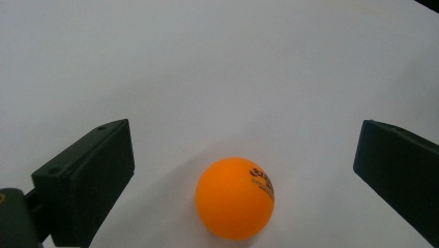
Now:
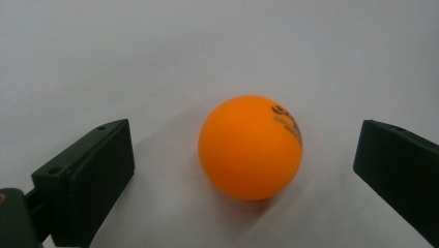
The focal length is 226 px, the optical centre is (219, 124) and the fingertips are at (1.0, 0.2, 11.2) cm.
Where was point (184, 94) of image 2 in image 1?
[183, 147]
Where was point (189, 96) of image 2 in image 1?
[188, 150]
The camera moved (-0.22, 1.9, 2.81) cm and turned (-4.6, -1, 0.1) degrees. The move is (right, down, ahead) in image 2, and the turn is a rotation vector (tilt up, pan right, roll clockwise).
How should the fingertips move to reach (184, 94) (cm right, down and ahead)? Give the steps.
Same point in image 1: (183, 147)
Lens distortion: small
With the camera's turn undone = (183, 147) rotated by (4.6, 1, -0.1) degrees = (187, 129)
Parallax in y = 129 - 94 = 35 px
Pixels from centre = 129 - 124 = 5 px
Depth = (focal length · move down - pixels from centre · move ahead) / parallax = (226 · 1.9 - 5 · 2.81) / 35 = (429.4 - 14.05) / 35 = 415.35 / 35 = 11.9 cm
Right of the camera = (x - centre x) · depth / focal length = (184 - 219) · 11.9 / 226 = -1.8 cm
Down from the camera = (y - centre y) · depth / focal length = (94 - 124) · 11.9 / 226 = -1.6 cm
From the fingertips = (right, down, depth) - fingertips = (-1.8, -1.6, 11.9) - (1.0, 0.2, 11.2) = (-2.8, -1.8, 0.7) cm
Is that point where the fingertips would close? maybe
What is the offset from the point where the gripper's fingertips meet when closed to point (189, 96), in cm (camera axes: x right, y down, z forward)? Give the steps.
Same point in image 1: (188, 150)
Lens distortion: small
With the camera's turn undone = (188, 150) rotated by (4.6, 1, -0.1) degrees = (192, 132)
Parallax in y = 132 - 96 = 36 px
Pixels from centre = 132 - 124 = 8 px
Depth = (focal length · move down - pixels from centre · move ahead) / parallax = (226 · 1.9 - 8 · 2.81) / 36 = (429.4 - 22.48) / 36 = 406.92 / 36 = 11.3 cm
Right of the camera = (x - centre x) · depth / focal length = (189 - 219) · 11.3 / 226 = -1.5 cm
Down from the camera = (y - centre y) · depth / focal length = (96 - 124) · 11.3 / 226 = -1.4 cm
From the fingertips = (right, down, depth) - fingertips = (-1.5, -1.4, 11.3) - (1.0, 0.2, 11.2) = (-2.5, -1.6, 0.1) cm
Is that point where the fingertips would close? maybe
